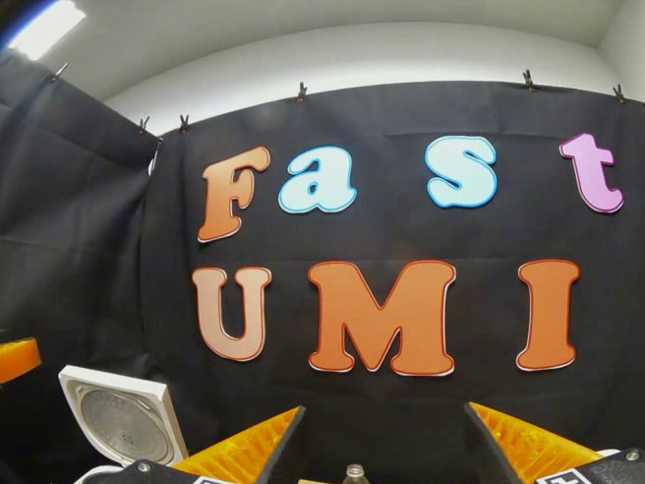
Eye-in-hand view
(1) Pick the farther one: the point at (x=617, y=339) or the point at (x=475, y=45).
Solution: point at (x=475, y=45)
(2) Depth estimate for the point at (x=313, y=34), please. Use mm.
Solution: 1265
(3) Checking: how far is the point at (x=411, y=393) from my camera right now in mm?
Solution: 672
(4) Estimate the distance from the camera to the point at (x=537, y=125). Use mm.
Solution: 727
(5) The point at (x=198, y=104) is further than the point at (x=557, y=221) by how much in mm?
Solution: 691
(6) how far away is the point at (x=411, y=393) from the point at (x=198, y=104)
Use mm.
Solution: 1604
